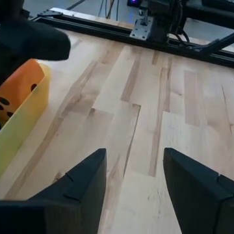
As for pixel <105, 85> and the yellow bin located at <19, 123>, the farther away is pixel <105, 85>.
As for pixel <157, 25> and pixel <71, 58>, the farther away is pixel <157, 25>.
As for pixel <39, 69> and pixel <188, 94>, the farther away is pixel <188, 94>.
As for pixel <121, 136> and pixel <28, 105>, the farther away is pixel <121, 136>.
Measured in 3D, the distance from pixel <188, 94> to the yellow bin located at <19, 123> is 353 mm.
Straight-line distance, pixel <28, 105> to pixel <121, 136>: 150 mm.
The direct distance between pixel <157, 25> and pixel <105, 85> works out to 287 mm.
